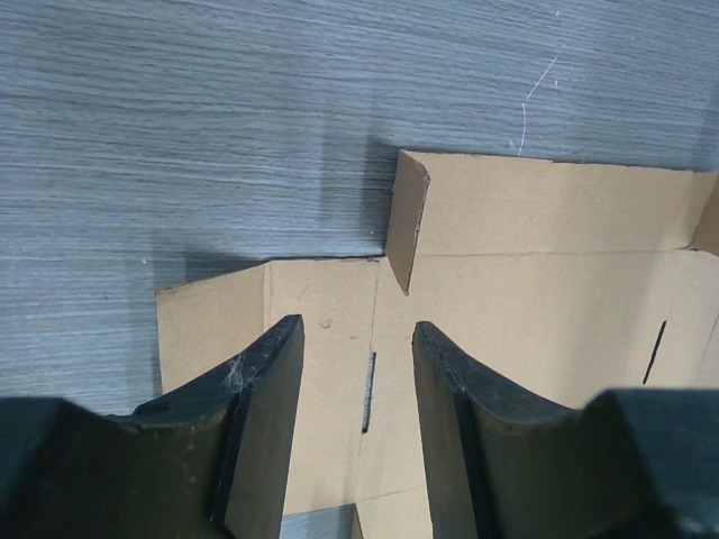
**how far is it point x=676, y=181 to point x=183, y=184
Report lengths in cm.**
The estimated distance from point x=183, y=184 to point x=676, y=181 is 32.1 centimetres.

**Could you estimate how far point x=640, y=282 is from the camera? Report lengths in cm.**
In this image, the depth of point x=640, y=282 is roughly 32.9 centimetres.

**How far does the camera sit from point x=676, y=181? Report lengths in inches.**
Point x=676, y=181 lies at roughly 12.0 inches from the camera.

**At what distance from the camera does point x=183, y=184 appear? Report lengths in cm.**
From the viewpoint of this photo, point x=183, y=184 is 20.2 centimetres away.

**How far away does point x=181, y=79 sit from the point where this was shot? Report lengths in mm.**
Looking through the camera, point x=181, y=79 is about 187 millimetres away.

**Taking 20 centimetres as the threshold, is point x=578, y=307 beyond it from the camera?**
yes

